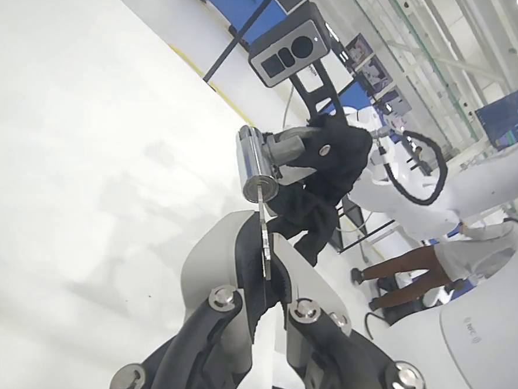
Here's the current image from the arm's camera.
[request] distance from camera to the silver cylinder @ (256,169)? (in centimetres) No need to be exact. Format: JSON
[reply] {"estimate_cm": 13}
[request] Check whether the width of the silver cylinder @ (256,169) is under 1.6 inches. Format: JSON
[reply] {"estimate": true}
